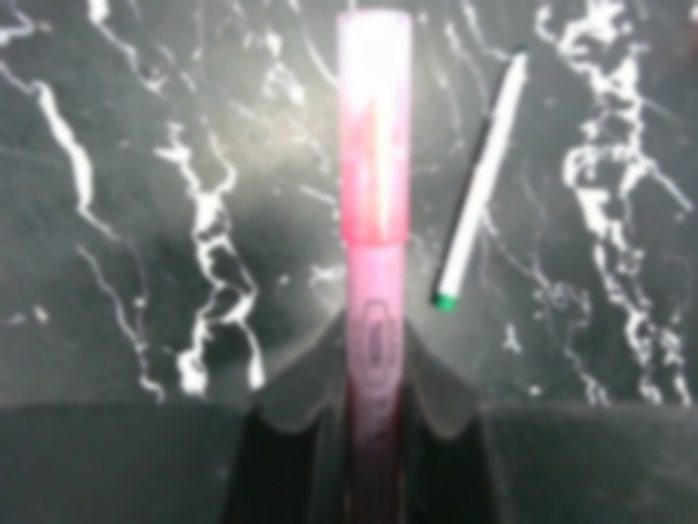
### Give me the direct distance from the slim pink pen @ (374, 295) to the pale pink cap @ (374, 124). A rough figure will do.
3cm.

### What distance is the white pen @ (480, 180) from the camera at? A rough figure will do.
22cm.

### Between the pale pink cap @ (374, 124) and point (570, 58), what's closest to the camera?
The pale pink cap @ (374, 124).

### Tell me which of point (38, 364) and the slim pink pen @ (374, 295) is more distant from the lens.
Point (38, 364).

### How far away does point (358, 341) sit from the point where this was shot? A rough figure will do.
9cm.

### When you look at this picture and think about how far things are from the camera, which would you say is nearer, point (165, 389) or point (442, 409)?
Point (442, 409).

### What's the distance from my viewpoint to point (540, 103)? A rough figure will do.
23cm.

